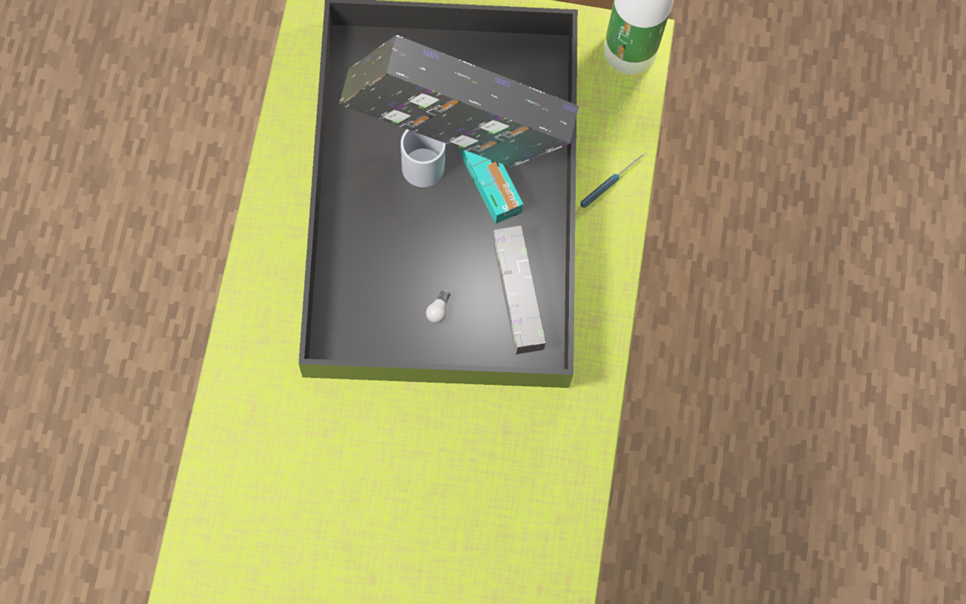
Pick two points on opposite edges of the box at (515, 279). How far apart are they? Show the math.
Physical span ≈ 19.7 cm
Edge pixels: (505, 228), (531, 351)
Apparent span = √((531 - 505)² + (351 - 228)²) = 126 px
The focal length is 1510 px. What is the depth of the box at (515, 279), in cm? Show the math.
Depth = focal length · physical span / apparent span = 1510 · 19.7 / 126 = 236.1 cm
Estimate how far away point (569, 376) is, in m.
2.202
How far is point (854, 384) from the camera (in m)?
2.962
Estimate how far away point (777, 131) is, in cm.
313.0
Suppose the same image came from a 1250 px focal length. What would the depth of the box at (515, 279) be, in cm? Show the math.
Depth = focal length · physical span / apparent span = 1250 · 19.7 / 126 = 195.4 cm
